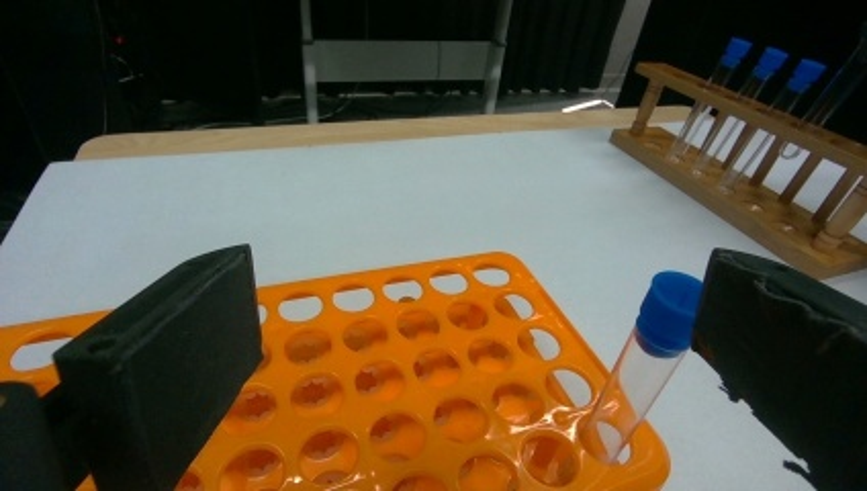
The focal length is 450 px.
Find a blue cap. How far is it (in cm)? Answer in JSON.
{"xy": [669, 305], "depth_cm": 10.6}
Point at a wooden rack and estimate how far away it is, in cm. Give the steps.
Pixel: (804, 236)
Opposite edges: (728, 222), (773, 112)
Size in pixels = √((773 − 728)² + (222 − 112)²) = 119 px
Actual size ≈ 9.1 cm
Depth = focal length × actual size ÷ size in pixels = 450 × 9.1 ÷ 119 = 34.4 cm
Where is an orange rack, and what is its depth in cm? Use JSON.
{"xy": [422, 387], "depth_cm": 16.1}
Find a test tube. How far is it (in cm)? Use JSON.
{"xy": [739, 46], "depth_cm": 36.7}
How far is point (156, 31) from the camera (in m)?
1.624
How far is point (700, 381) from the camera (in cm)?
23.8
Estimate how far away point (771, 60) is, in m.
0.346
